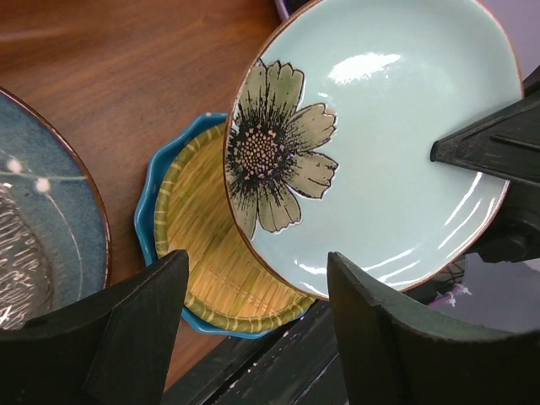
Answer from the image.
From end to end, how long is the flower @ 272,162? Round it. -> 10 cm
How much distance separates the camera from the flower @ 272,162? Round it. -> 20 cm
